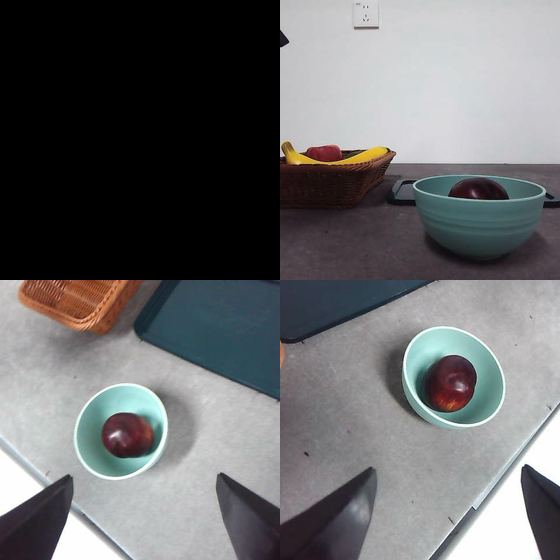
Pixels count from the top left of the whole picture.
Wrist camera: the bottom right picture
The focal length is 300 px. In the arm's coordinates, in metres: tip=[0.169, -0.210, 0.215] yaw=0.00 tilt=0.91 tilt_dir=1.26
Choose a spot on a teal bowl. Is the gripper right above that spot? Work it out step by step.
Teal bowl: pixel (488, 412)
Spot straight below the gripper: (377, 526)
Gap right in the image ≈ 0.103 m
Gap up in the image ≈ 0.116 m
Image right, in the arm's axes = (cos(yaw), sin(yaw)) = (cos(0.00), sin(0.00)) = (1.000, 0.000)
Image up, in the arm's axes = (-sin(yaw), cos(yaw)) = (0.000, 1.000)
Move = gap right * image right + gap up * image up = 0.103 * (1.000, 0.000) + 0.116 * (0.000, 1.000) = (0.103, 0.116) m
New position = tip + move = (0.169, -0.210) + (0.103, 0.116) = (0.272, -0.094) m
Length of the move = sqrt(0.103^2 + 0.116^2) = 0.155 m
Lined up (within 0.02 m)? 0.155 >= 0.02, so no
